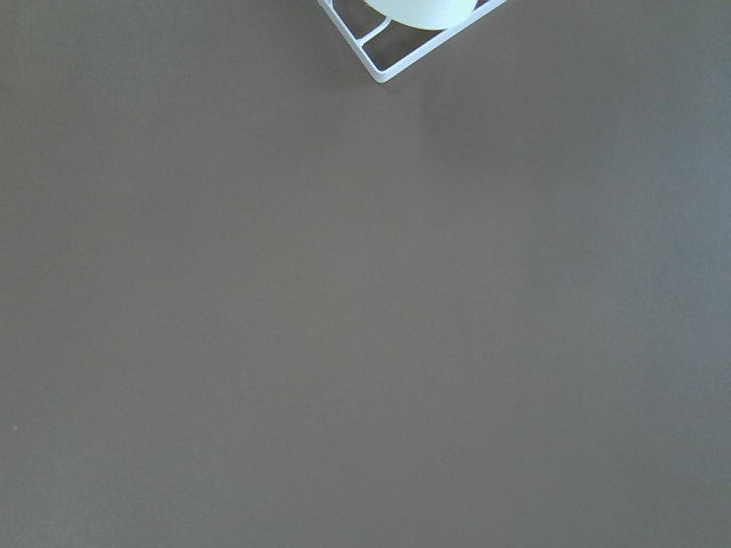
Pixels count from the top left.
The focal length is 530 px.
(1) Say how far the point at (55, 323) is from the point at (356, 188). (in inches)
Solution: I get 8.1 inches.
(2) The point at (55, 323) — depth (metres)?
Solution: The depth is 0.329 metres.
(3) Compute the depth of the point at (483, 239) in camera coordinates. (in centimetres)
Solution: 33.6 centimetres from the camera.
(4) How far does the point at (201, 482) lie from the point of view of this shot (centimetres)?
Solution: Approximately 32.5 centimetres.
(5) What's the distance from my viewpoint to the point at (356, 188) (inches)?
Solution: Around 13.3 inches.
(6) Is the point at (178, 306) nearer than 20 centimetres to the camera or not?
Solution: no
